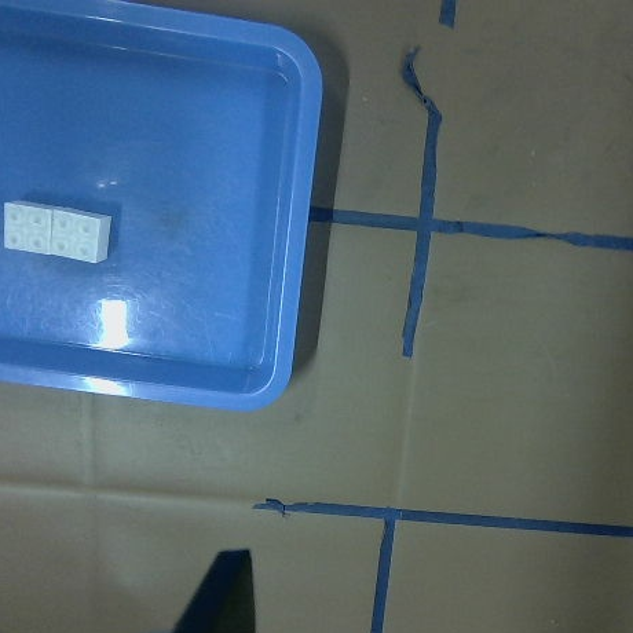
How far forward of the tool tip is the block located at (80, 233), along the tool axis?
The block located at (80, 233) is 0.294 meters ahead.
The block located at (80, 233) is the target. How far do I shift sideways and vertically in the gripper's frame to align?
You'd move 0.233 meters left and 0.099 meters up.
